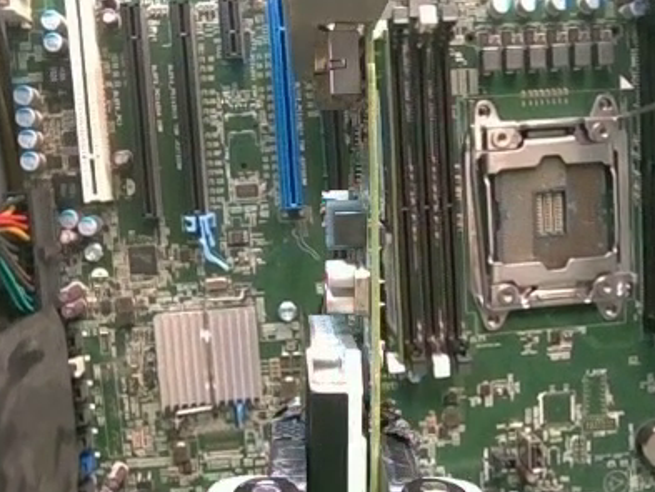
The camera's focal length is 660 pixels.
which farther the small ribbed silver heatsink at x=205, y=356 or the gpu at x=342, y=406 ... The small ribbed silver heatsink.
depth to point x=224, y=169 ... 28.4 cm.
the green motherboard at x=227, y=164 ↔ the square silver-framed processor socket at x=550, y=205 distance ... 14.5 cm.
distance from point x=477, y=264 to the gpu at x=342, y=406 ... 18.5 cm.
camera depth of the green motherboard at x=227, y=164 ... 28.4 cm.
